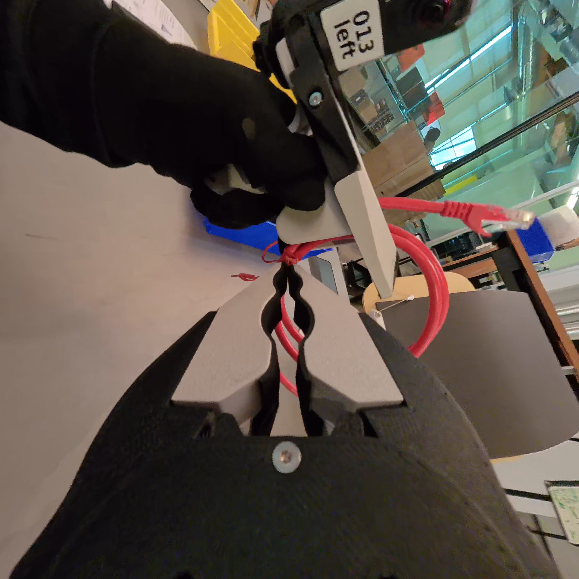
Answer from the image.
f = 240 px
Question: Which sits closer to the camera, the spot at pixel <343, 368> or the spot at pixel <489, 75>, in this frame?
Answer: the spot at pixel <343, 368>

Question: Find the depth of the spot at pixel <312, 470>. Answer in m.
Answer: 0.048 m

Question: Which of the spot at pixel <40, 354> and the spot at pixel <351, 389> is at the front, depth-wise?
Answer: the spot at pixel <351, 389>

